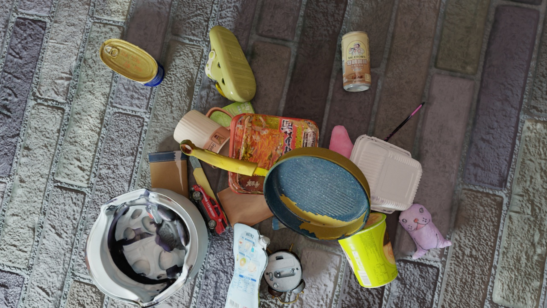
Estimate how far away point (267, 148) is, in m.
0.78
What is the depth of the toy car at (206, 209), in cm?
83.9
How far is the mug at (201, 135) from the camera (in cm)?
82.2
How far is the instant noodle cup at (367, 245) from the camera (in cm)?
78.9
